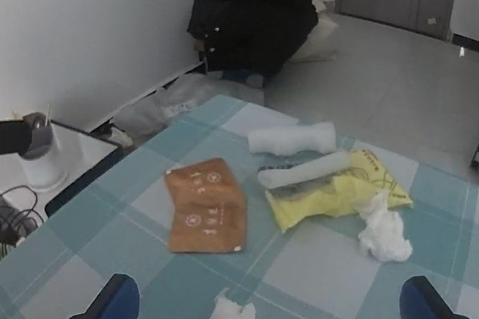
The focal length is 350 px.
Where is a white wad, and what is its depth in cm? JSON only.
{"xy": [292, 137], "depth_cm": 34.3}
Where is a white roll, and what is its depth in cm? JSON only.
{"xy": [303, 174], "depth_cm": 30.7}
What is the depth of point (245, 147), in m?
0.368
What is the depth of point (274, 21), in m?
1.062
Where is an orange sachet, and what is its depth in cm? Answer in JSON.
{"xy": [207, 205], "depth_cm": 30.4}
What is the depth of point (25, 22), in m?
0.679
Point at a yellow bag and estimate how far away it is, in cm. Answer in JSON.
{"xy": [341, 196], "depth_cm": 29.1}
